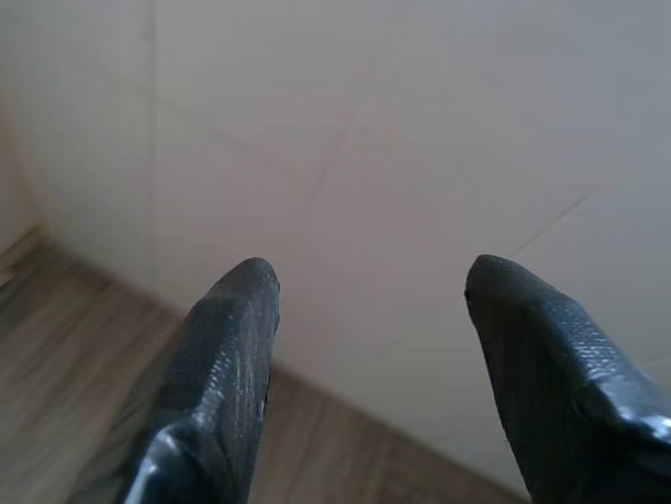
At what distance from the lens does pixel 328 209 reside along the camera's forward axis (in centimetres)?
49.9

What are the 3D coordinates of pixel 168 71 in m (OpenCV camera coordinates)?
(-0.157, -0.170, 0.415)

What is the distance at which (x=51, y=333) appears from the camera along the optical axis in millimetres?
818

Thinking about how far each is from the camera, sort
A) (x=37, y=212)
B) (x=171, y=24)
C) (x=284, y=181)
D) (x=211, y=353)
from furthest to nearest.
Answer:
(x=37, y=212) → (x=284, y=181) → (x=171, y=24) → (x=211, y=353)

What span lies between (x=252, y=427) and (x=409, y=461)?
86.0 centimetres

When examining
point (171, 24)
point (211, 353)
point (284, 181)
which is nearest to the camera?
point (211, 353)

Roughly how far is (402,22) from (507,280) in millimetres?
291

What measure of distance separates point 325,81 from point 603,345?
0.351 metres

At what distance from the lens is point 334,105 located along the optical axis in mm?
390

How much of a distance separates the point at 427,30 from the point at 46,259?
2.760 ft

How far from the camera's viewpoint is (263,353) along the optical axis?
3.20 inches

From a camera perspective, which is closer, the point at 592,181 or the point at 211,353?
the point at 211,353

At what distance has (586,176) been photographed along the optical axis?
0.378 meters

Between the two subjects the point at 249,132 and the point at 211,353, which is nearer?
the point at 211,353

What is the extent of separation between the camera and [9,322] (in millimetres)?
811

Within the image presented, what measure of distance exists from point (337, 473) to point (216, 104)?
2.158 ft

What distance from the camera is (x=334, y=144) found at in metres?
0.425

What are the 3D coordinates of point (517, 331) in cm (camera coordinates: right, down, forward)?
(3.0, 1.3, 7.4)

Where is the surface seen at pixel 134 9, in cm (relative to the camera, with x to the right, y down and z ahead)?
(-17.0, -20.5, 37.1)

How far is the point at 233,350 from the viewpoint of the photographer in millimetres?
64

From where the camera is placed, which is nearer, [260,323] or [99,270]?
[260,323]

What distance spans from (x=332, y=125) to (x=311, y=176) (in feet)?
0.240

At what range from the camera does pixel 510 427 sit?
7.8 centimetres
